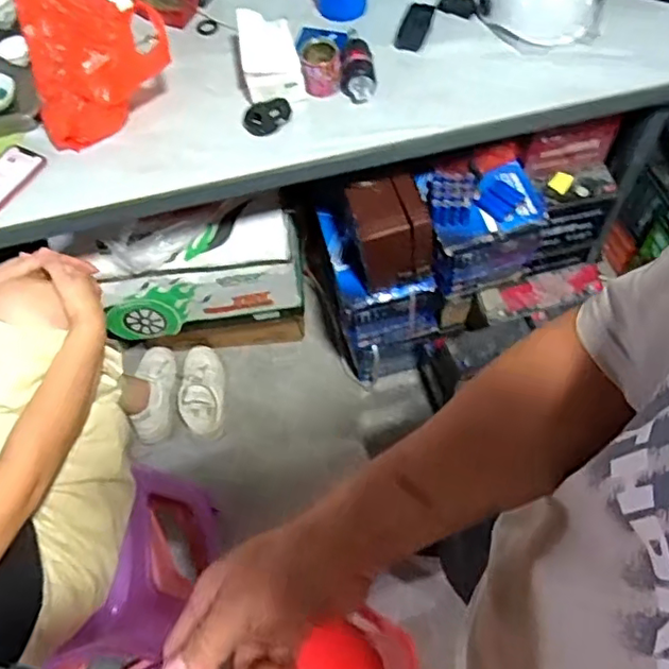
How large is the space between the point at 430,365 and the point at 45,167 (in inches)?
37.32

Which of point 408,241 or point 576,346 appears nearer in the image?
point 576,346

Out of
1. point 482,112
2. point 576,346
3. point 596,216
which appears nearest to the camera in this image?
point 576,346

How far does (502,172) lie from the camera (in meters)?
1.182

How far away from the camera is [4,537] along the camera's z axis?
0.679 meters

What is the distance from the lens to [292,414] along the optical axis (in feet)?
5.187

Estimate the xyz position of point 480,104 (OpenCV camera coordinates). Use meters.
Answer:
(0.242, -0.382, 0.986)

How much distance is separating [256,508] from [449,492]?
1.150 metres

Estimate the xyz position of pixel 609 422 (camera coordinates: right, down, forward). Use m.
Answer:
(0.184, 0.057, 0.413)

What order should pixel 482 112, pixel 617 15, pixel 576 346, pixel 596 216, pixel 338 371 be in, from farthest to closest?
pixel 338 371, pixel 596 216, pixel 617 15, pixel 482 112, pixel 576 346

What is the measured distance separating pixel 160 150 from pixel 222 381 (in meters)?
0.681

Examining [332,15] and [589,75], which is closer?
[589,75]

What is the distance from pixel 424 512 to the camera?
16.41 inches

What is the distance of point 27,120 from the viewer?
3.282 ft

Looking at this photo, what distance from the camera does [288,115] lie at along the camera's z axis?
1.003 metres

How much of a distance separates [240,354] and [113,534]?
30.37 inches

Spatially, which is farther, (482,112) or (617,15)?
(617,15)

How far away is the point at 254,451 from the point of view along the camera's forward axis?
153.1cm

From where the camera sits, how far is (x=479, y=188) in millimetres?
1170

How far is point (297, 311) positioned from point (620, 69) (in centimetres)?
81.8

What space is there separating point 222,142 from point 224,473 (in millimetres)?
814

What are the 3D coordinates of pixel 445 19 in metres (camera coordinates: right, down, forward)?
(0.205, -0.583, 1.092)

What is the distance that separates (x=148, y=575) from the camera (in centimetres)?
112.1
